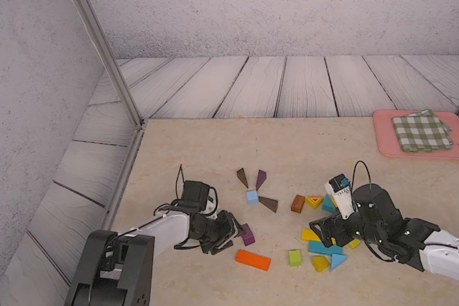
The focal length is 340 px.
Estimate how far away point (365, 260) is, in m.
0.900
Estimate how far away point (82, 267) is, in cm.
47.1
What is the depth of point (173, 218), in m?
0.641
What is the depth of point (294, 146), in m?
1.167
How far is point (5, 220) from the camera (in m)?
0.669
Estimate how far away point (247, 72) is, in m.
1.132
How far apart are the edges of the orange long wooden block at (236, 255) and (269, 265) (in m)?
0.102
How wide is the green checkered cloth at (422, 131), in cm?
19.1
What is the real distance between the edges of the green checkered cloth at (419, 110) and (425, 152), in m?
0.175
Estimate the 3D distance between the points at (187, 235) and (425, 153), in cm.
81.9
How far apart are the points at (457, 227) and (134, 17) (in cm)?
110.0
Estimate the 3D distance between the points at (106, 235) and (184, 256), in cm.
42.2
